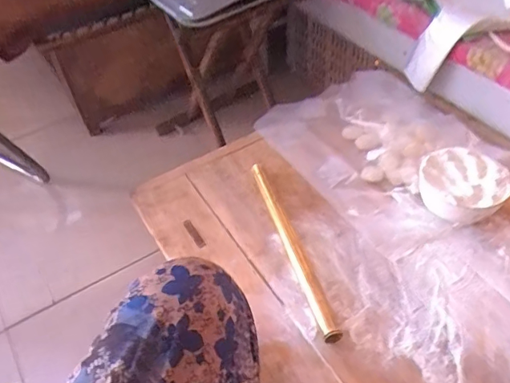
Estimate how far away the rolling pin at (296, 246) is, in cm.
66.8
